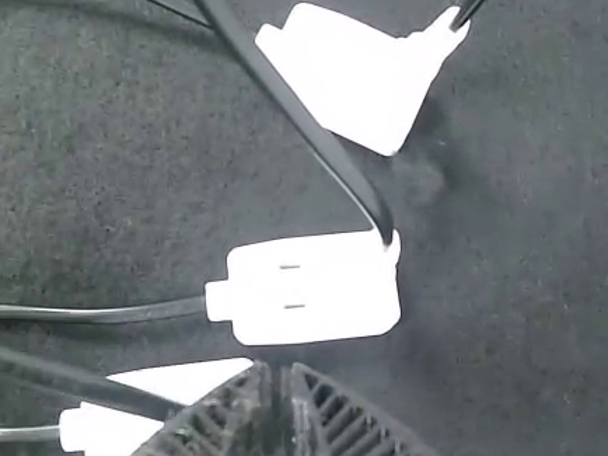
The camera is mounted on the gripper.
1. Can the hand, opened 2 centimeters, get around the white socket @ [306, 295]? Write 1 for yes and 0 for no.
0
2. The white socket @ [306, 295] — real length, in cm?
Approx. 5.6 centimeters.
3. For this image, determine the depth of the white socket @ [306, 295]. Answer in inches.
Approx. 7.1 inches.
